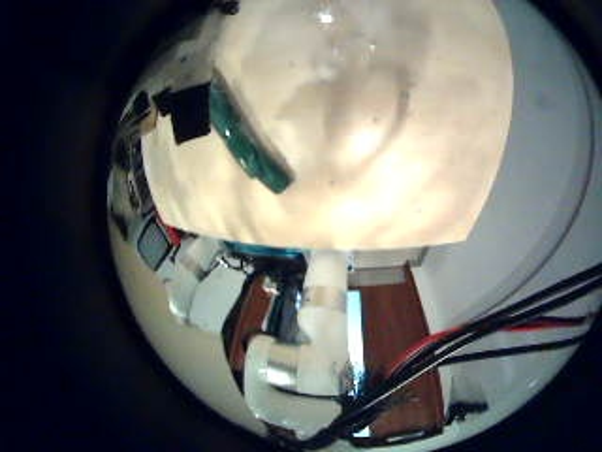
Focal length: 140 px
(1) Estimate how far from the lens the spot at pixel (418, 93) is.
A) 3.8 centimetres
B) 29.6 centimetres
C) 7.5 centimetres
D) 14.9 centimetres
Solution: D) 14.9 centimetres
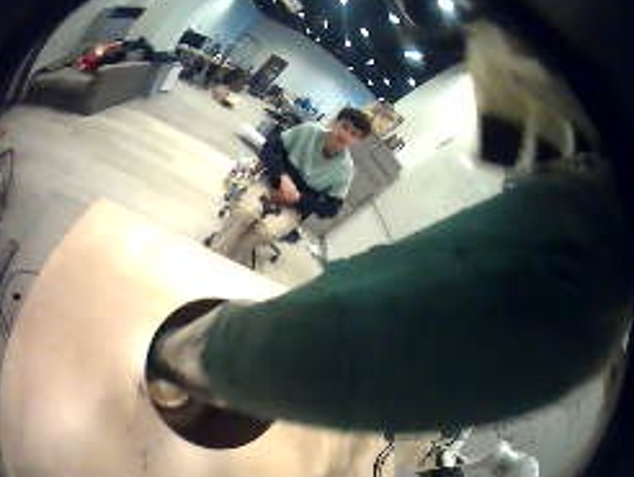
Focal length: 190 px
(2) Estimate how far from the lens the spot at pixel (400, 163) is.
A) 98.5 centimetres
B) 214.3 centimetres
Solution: B) 214.3 centimetres
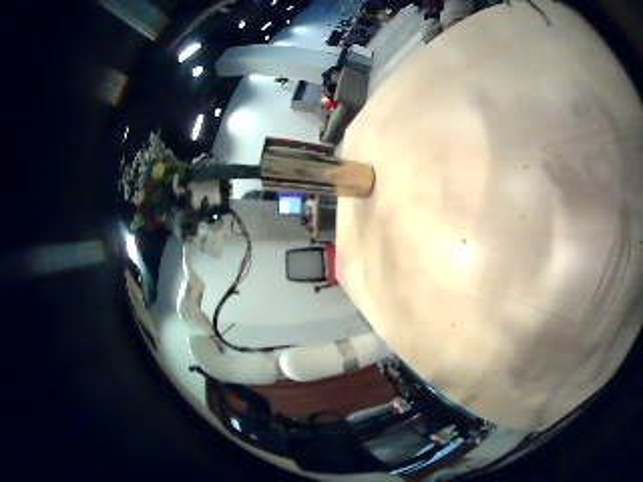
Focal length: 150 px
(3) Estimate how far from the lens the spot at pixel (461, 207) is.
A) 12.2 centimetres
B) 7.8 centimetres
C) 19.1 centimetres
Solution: C) 19.1 centimetres
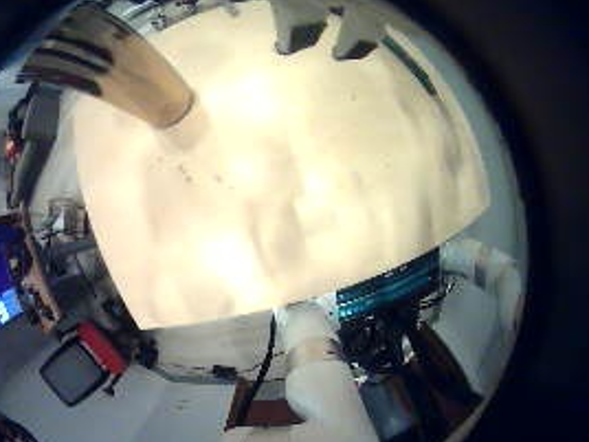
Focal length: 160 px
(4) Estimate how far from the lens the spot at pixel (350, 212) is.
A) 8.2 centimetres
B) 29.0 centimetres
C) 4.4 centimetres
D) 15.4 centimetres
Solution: B) 29.0 centimetres
